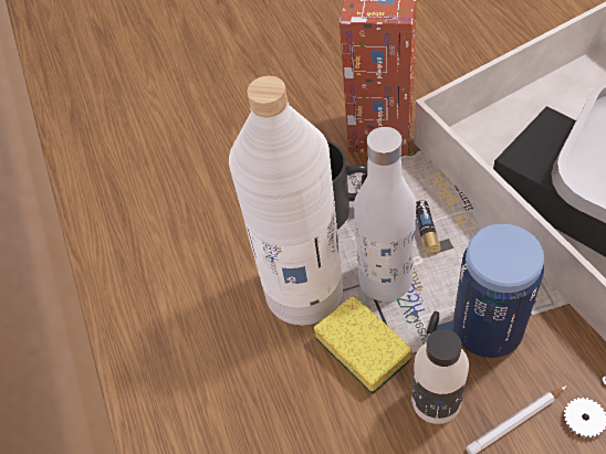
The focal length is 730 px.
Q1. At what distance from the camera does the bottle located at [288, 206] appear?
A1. Depth: 24.7 inches.

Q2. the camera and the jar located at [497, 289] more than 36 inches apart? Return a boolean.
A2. False

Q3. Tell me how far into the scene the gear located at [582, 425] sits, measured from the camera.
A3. Approximately 27.7 inches.

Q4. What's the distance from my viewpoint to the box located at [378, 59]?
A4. Somewhere near 31.8 inches.

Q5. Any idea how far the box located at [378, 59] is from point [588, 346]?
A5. Close to 14.8 inches.

